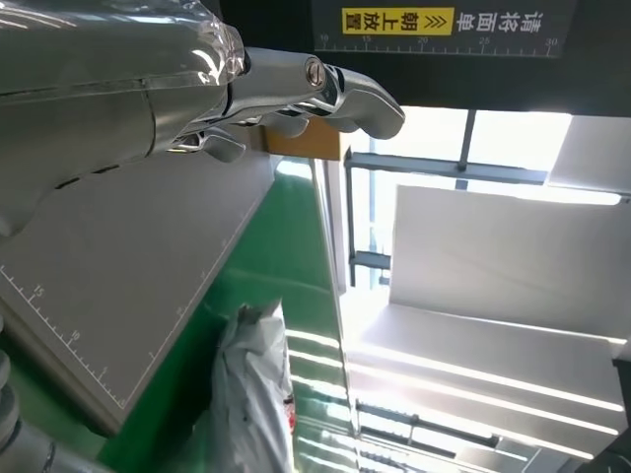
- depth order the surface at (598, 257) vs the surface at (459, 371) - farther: the surface at (459, 371)
